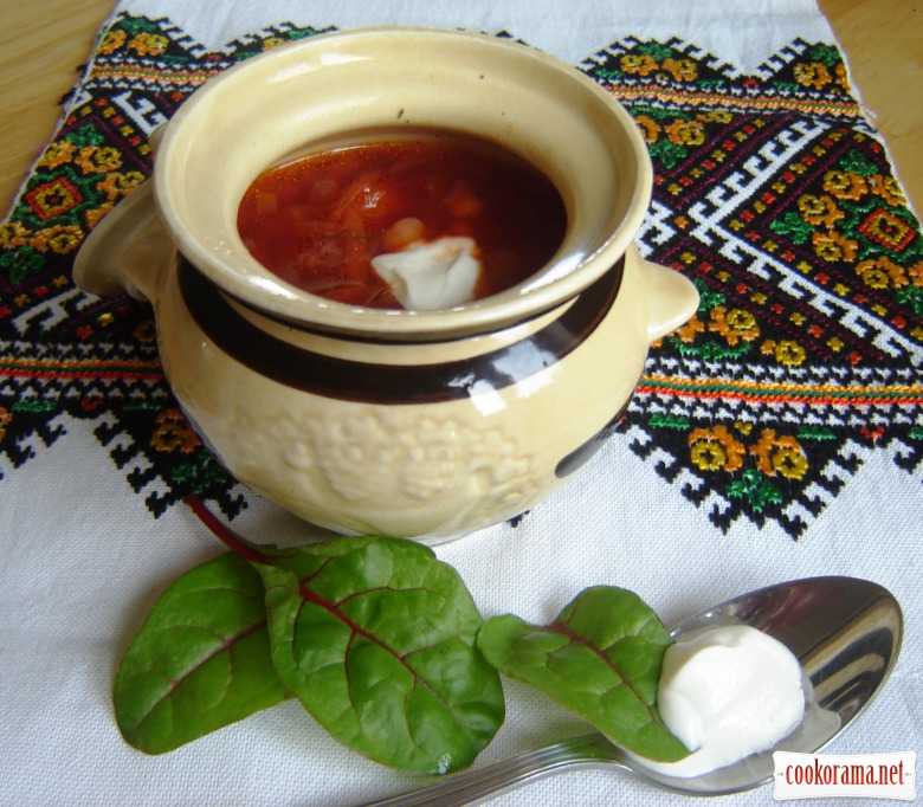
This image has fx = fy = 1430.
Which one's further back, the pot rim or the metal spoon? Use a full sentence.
Comparing the metal spoon and the pot rim, the more distant object is the metal spoon.
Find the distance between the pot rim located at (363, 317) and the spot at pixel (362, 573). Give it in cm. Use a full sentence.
A straight line from the pot rim located at (363, 317) to the spot at pixel (362, 573) would be 7.0 centimeters long.
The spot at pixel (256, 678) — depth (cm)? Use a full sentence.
The range from the camera to the spot at pixel (256, 678) is 32.1 centimeters.
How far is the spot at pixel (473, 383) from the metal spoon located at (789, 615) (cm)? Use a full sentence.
The segment joining the spot at pixel (473, 383) and the metal spoon located at (789, 615) has a length of 10.4 centimeters.
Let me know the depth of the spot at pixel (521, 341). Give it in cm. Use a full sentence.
The estimated depth of the spot at pixel (521, 341) from the camera is 30.8 centimeters.
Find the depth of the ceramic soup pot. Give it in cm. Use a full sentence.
Measured from the camera, the ceramic soup pot is 30.1 centimeters away.
